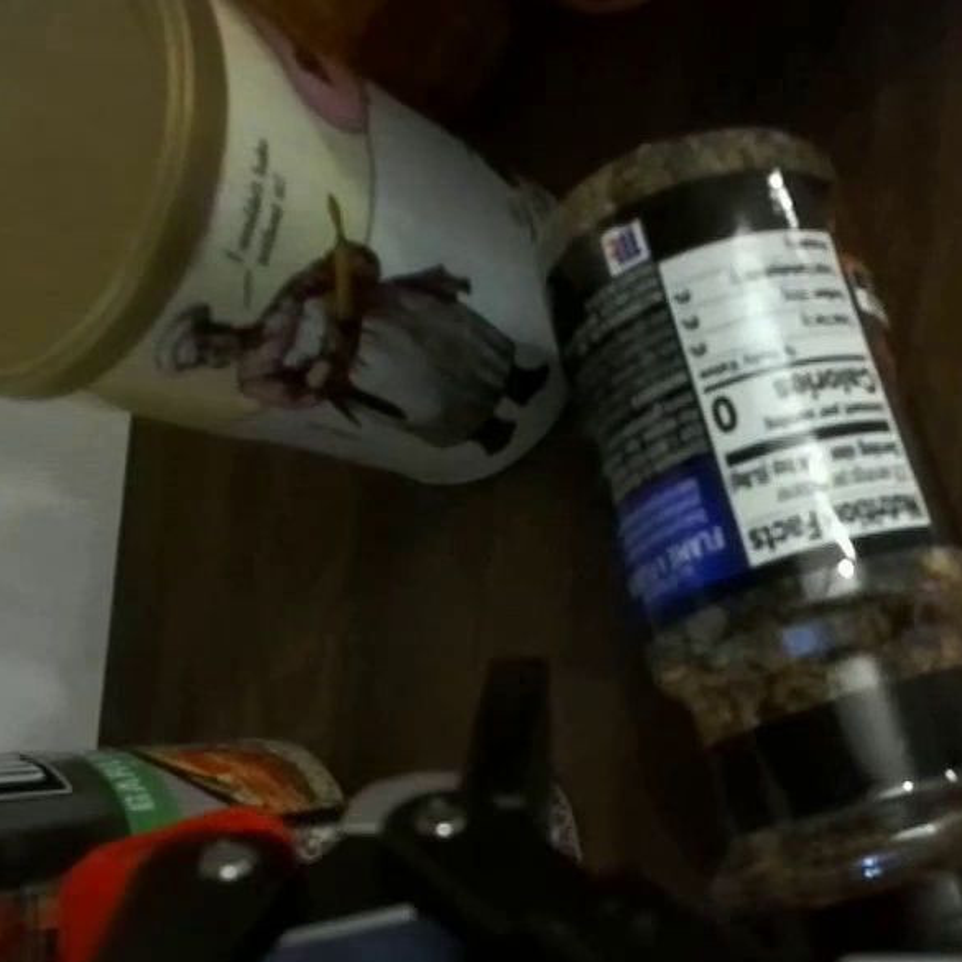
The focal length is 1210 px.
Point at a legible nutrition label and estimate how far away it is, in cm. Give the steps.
Pixel: (808, 446)
Edge pixels: (740, 236), (840, 543)
Size in the image = sqrt((840 - 740)^2 + (543 - 236)^2) = 323 px
Actual size ≈ 4.7 cm
Distance = focal length * actual size / size in the image = 1210 * 4.7 / 323 = 17.6 cm
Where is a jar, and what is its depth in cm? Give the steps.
Pixel: (801, 578)
Edge pixels: (633, 599), (940, 512)
Size in the image = sqrt((940 - 633)^2 + (599 - 512)^2) = 319 px
Actual size ≈ 4.6 cm
Distance = focal length * actual size / size in the image = 1210 * 4.6 / 319 = 17.4 cm
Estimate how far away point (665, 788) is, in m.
0.229
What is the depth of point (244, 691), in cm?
28.6
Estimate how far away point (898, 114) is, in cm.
21.5
